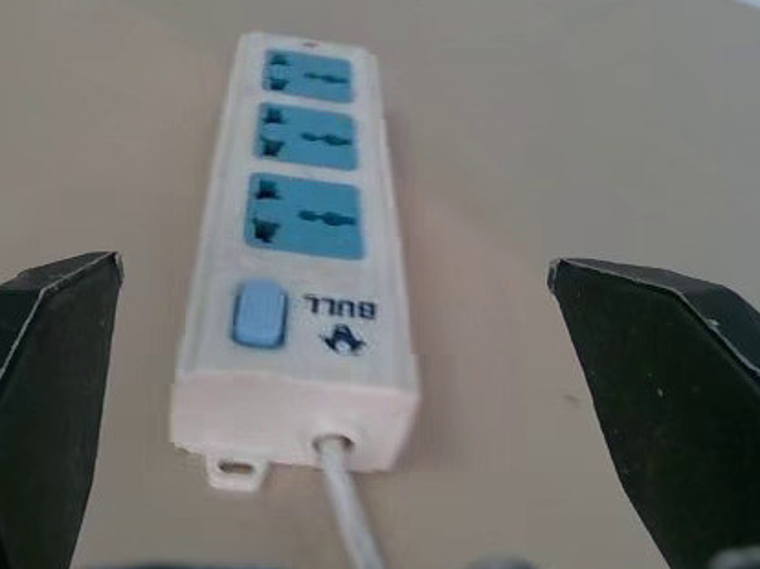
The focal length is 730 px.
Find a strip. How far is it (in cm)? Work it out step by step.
Position in the image: (296, 237)
Edge pixels: (199, 249), (402, 281)
Size in the image = √((402 − 199)² + (281 − 249)²) = 206 px
Real size ≈ 5.5 cm
Distance from the camera = focal length × real size / size in the image = 730 × 5.5 / 206 = 19.5 cm
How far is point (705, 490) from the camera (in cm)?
7.0
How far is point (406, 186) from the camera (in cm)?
29.2
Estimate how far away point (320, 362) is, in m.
0.17
